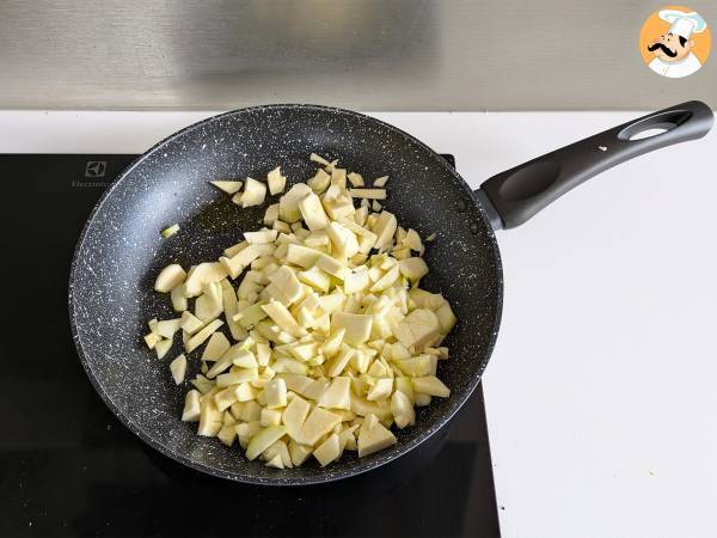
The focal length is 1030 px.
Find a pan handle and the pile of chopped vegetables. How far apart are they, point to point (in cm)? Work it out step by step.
Pan handle: at (586, 163), depth ≈ 68.9 cm
Pile of chopped vegetables: at (307, 324), depth ≈ 67.0 cm
Difference in the image plane ≈ 21.4 cm
Depth difference = 68.9 - 67.0 = 1.9 cm
Total distance = sqrt(difference in the image plane^2 + depth difference^2) = sqrt(21.4^2 + 1.9^2) = 21.5 cm
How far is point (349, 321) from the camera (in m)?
0.67
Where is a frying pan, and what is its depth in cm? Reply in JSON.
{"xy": [218, 226], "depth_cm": 74.8}
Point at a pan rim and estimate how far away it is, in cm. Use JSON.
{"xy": [251, 477], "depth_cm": 59.5}
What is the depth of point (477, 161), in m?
0.77
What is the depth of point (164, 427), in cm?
66.0
